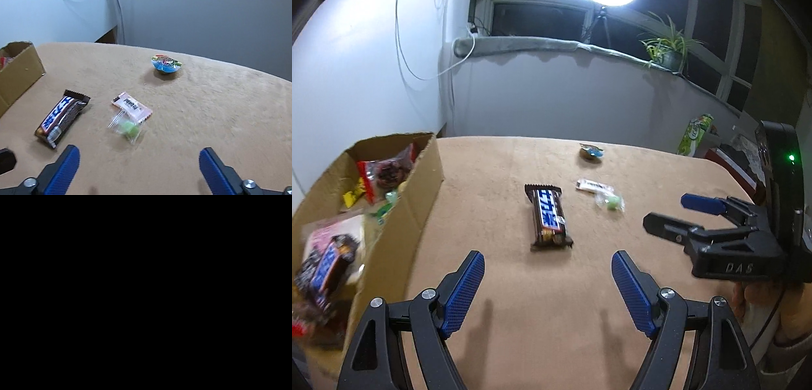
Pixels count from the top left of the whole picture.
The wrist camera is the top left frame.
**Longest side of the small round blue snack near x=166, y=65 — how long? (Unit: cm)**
4.0 cm

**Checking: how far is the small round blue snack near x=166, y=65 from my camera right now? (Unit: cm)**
21.9 cm

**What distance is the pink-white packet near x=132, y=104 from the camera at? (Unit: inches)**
7.7 in

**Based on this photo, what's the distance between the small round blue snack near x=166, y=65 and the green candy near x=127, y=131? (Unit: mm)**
104 mm

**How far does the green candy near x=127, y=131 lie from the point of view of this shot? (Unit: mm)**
171 mm

